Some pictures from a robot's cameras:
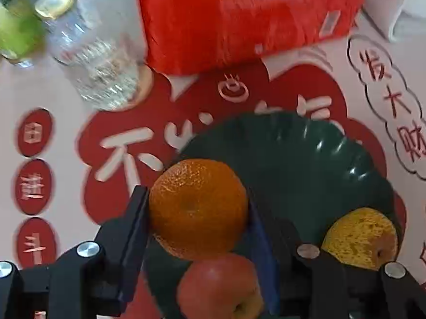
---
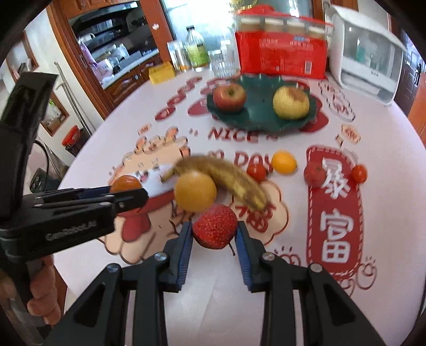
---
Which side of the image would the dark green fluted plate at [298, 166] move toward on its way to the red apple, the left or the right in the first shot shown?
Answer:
left
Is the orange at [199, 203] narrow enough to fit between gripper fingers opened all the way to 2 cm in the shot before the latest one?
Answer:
no
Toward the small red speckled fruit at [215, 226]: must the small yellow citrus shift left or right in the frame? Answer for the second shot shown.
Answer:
left
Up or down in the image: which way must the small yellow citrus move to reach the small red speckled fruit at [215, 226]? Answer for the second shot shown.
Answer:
down
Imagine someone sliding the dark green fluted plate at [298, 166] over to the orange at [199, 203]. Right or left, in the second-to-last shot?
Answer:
left
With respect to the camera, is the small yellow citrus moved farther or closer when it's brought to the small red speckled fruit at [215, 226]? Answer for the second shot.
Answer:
closer
